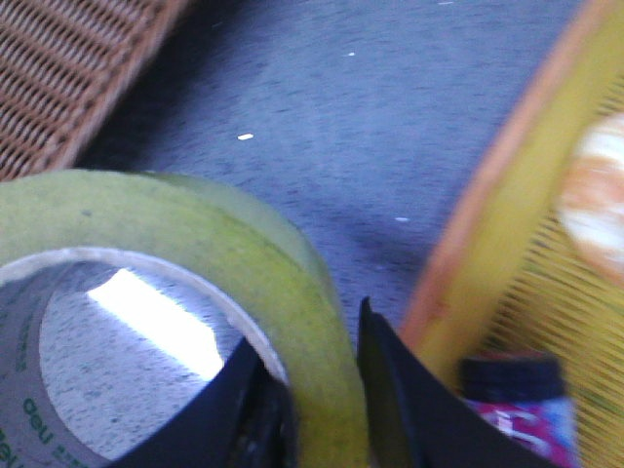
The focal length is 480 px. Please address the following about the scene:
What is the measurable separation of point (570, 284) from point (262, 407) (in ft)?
0.766

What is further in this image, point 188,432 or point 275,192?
point 275,192

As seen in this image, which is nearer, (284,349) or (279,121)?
(284,349)

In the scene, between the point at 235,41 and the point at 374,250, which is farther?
the point at 235,41

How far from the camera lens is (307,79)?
30.6cm

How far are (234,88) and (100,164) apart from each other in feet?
0.315

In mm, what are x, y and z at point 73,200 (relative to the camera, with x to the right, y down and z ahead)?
(-46, -4, 94)

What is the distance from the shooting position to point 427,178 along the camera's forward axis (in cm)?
29.1

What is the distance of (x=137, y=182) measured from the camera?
95 mm

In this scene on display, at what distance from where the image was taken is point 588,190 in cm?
23.7

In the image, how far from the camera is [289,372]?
101 mm

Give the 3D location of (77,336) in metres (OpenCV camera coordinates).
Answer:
(-0.129, 0.064, 0.270)

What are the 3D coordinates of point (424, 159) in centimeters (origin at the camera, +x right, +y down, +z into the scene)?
(7.0, -3.9, 29.3)

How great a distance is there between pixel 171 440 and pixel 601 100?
0.267m

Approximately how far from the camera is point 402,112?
0.981 feet

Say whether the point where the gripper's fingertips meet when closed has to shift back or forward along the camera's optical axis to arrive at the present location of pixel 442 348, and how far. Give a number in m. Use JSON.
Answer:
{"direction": "forward", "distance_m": 0.121}

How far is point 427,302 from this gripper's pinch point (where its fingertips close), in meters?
0.120

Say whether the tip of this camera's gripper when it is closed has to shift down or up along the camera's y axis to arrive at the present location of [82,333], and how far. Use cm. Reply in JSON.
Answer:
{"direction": "down", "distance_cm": 3.1}

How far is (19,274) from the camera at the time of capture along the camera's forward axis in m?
0.096

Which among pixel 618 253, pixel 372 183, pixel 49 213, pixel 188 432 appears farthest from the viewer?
pixel 372 183

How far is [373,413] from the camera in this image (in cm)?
10.4

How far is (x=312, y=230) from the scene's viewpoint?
0.288m

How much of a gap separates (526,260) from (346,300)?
10.3 cm

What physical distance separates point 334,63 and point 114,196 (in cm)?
23.9

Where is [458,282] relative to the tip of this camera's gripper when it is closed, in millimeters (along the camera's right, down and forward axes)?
(71, -3, 121)

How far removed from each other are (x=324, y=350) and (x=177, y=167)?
0.223 metres

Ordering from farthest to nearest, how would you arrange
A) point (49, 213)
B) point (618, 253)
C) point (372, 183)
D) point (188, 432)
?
point (372, 183)
point (618, 253)
point (49, 213)
point (188, 432)
